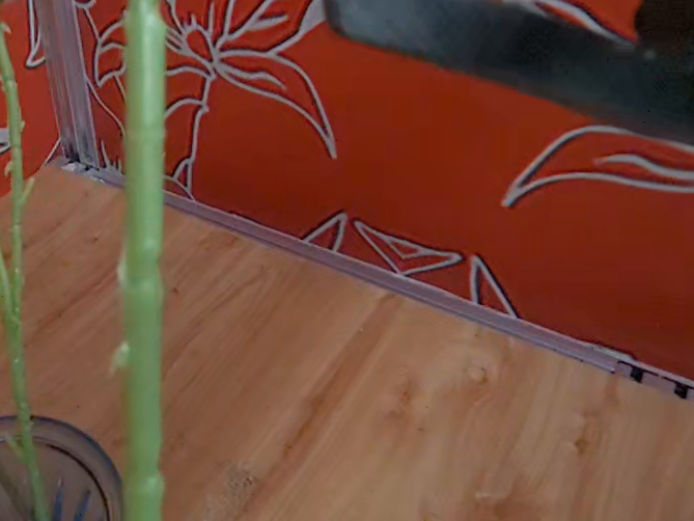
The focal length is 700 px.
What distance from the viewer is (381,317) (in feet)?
2.16

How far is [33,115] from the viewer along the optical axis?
800mm

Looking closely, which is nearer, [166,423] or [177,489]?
[177,489]

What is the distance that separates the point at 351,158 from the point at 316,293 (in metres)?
0.14

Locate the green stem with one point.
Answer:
(137, 170)

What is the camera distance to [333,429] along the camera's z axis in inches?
22.19

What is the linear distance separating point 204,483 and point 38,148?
50.9 centimetres

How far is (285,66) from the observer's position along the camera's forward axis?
69.8 centimetres

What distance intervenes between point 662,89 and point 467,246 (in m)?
0.60

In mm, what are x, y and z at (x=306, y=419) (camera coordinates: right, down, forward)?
(-35, 115, 565)

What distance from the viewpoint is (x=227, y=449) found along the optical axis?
53.6 cm

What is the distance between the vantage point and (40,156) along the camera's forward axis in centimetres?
83.0

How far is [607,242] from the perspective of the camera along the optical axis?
0.67m

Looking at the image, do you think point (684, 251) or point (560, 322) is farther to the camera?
point (560, 322)

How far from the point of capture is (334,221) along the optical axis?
777mm

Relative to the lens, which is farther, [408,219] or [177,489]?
[408,219]

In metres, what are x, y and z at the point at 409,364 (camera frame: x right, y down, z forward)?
(0.044, 0.079, 0.620)

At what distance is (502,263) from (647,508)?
237 millimetres
